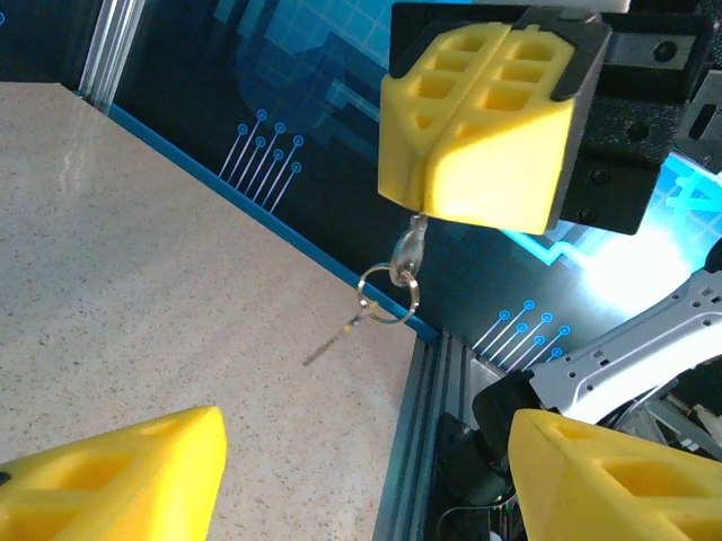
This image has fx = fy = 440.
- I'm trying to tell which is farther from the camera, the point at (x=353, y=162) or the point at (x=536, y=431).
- The point at (x=353, y=162)
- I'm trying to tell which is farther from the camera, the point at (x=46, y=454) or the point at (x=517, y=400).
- The point at (x=517, y=400)
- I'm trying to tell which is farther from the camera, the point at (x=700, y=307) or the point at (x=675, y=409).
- The point at (x=675, y=409)
